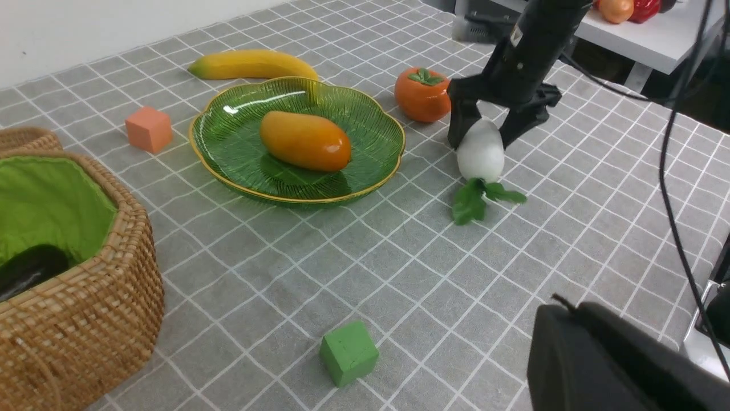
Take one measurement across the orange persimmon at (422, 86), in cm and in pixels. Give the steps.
True span ≈ 7.9 cm
Edge pixels: (422, 68), (422, 121)
Span in the image = 121 - 68 = 53 px
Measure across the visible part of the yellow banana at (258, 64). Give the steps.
True span ≈ 17.8 cm
Edge pixels: (191, 64), (309, 65)
Span in the image = √((309 - 191)² + (65 - 64)²) = 118 px
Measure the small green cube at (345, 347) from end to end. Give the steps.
True span ≈ 4.5 cm
Edge pixels: (336, 329), (361, 376)
Span in the image = √((361 - 336)² + (376 - 329)²) = 53 px
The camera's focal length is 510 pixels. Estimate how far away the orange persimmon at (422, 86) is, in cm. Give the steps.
Distance from the camera = focal length × true span / span in the image = 510 × 7.9 / 53 = 76.0 cm
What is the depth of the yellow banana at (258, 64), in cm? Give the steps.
Distance from the camera = focal length × true span / span in the image = 510 × 17.8 / 118 = 76.9 cm
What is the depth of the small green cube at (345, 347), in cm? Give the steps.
Distance from the camera = focal length × true span / span in the image = 510 × 4.5 / 53 = 43.3 cm
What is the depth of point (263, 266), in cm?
52.8
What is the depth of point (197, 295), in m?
0.49
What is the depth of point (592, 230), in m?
0.64
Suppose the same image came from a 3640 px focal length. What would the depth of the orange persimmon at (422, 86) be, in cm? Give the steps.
Distance from the camera = focal length × true span / span in the image = 3640 × 7.9 / 53 = 542.6 cm
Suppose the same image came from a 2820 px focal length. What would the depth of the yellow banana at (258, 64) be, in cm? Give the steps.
Distance from the camera = focal length × true span / span in the image = 2820 × 17.8 / 118 = 425.4 cm
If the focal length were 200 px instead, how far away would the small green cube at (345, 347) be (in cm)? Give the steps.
Distance from the camera = focal length × true span / span in the image = 200 × 4.5 / 53 = 17.0 cm
